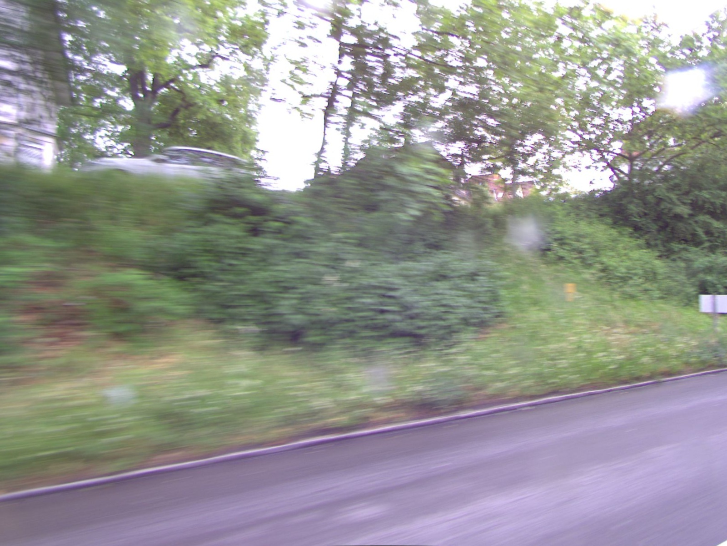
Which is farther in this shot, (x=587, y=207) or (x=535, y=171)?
(x=587, y=207)

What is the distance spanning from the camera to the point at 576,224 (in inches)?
548

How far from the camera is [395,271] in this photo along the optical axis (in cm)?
741

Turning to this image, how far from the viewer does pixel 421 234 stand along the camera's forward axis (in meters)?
10.7

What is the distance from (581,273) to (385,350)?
888 cm

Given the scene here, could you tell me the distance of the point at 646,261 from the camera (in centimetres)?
1287

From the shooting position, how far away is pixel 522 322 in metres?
8.67

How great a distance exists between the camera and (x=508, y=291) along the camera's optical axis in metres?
9.28

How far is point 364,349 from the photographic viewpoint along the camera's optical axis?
6.46 metres

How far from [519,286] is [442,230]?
90.0 inches

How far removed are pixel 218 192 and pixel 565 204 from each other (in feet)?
42.5

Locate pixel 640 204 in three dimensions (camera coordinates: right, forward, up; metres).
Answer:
(10.23, 16.03, 2.42)

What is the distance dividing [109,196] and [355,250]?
216 inches

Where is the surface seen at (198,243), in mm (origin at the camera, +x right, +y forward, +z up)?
(-2657, 7369, 461)

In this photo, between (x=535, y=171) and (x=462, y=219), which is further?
(x=462, y=219)

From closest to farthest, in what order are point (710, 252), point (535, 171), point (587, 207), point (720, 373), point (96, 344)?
point (96, 344) → point (720, 373) → point (535, 171) → point (710, 252) → point (587, 207)

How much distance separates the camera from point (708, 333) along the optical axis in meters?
9.34

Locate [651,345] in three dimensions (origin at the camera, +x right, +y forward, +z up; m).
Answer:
(5.68, 8.54, -1.38)

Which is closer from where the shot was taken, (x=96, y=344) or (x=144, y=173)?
(x=96, y=344)

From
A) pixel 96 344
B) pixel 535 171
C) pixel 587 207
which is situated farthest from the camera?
pixel 587 207

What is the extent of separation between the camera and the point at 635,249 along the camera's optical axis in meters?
12.9

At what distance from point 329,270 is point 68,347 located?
11.1ft

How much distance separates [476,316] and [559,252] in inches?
251
